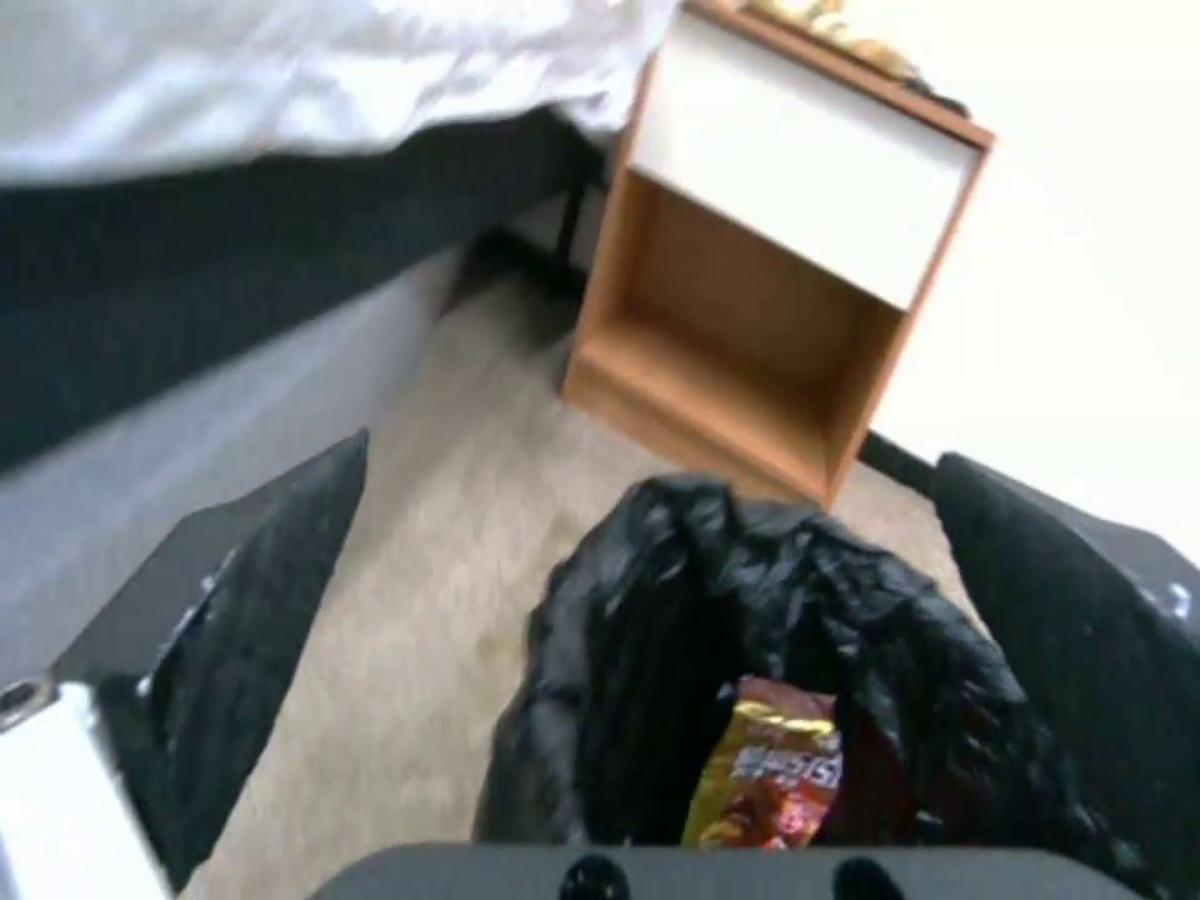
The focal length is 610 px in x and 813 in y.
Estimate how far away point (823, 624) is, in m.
0.314
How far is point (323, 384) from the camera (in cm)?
44.5
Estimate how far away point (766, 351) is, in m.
1.094
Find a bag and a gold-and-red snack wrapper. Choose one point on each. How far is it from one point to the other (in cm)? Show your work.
Bag: at (698, 589), depth ≈ 29.4 cm
Gold-and-red snack wrapper: at (773, 770), depth ≈ 32.1 cm
Difference in the image plane ≈ 8.9 cm
Depth difference = 32.1 - 29.4 = 2.7 cm
Total distance = √(difference in the image plane² + depth difference²) = √(8.9² + 2.7²) = 9.3 cm
